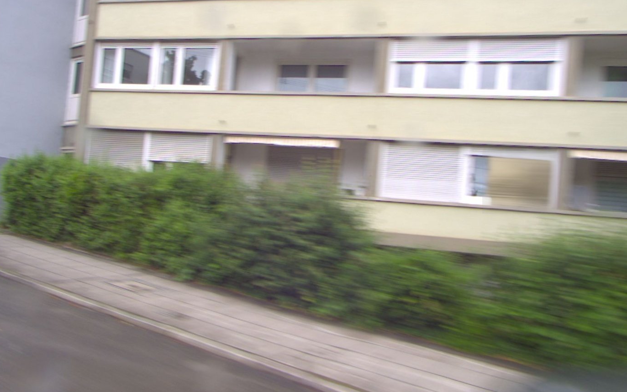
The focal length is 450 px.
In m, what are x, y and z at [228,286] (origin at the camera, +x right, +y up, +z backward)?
(-1.61, -1.64, -8.39)

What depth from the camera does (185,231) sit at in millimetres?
8971

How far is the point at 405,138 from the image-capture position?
12306mm

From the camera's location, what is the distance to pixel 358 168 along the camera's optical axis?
14.0 m

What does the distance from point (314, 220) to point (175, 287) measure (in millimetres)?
2972

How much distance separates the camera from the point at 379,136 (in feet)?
41.1

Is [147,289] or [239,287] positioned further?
[239,287]

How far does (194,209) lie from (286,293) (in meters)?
4.02

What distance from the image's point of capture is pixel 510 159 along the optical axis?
12.2 m

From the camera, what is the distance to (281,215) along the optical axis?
24.5ft

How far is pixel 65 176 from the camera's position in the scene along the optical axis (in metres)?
11.7

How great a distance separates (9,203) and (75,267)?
4734 millimetres

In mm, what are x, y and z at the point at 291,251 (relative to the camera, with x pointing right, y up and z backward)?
(-368, -885, -7330)

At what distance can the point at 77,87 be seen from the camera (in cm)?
1663

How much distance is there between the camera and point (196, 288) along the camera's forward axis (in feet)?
26.9

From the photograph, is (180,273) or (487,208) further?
(487,208)

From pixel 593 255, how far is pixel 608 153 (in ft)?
23.5

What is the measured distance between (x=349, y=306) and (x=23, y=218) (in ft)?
32.2

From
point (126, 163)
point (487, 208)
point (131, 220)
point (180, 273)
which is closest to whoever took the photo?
point (180, 273)

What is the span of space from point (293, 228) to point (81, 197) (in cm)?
644

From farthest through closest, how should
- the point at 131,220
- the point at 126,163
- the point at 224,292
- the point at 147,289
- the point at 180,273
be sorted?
the point at 126,163 > the point at 131,220 > the point at 180,273 > the point at 224,292 > the point at 147,289

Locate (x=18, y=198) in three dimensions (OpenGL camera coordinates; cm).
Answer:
(-779, -7, -1174)
